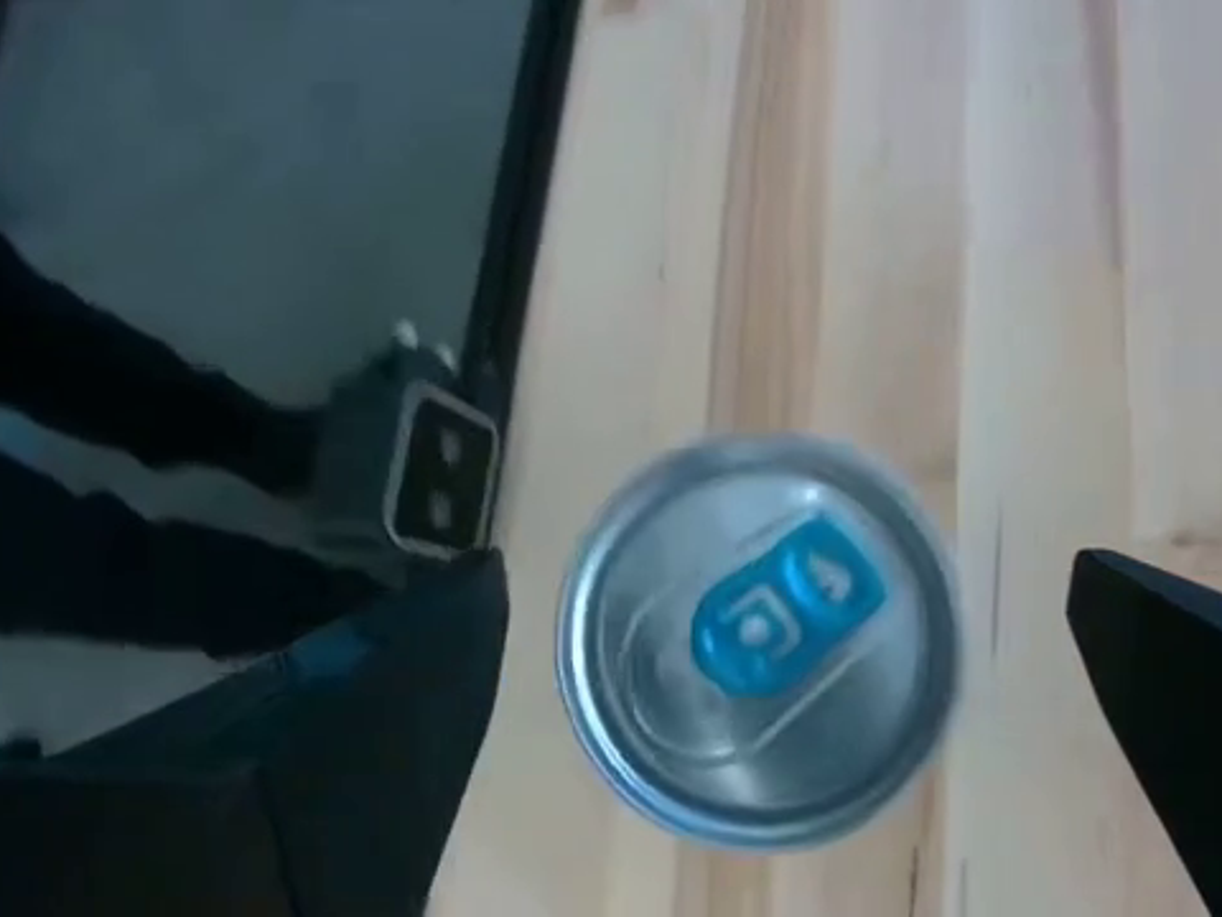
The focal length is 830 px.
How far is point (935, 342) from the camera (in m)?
0.25
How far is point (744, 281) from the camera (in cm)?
27.0
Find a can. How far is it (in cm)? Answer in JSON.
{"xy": [762, 653], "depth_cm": 10.8}
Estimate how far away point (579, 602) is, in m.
0.11
